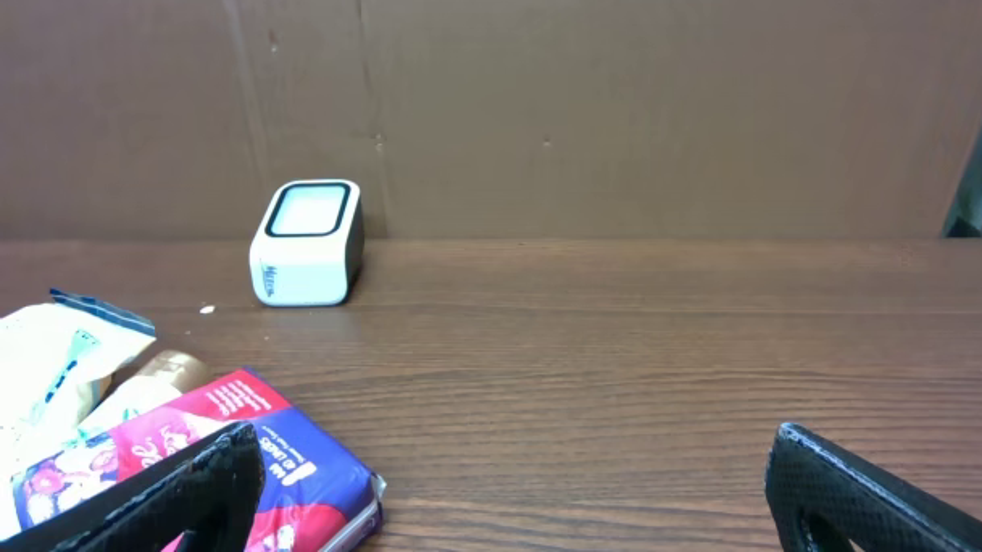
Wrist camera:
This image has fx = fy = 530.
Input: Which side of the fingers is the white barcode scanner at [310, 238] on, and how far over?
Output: 19.3 cm left
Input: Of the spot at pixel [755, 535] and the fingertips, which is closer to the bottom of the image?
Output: the spot at pixel [755, 535]
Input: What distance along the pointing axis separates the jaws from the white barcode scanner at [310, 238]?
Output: 38.5 cm
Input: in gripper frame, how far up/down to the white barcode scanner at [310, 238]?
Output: 11.6 cm down
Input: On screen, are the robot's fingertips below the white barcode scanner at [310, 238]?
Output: yes
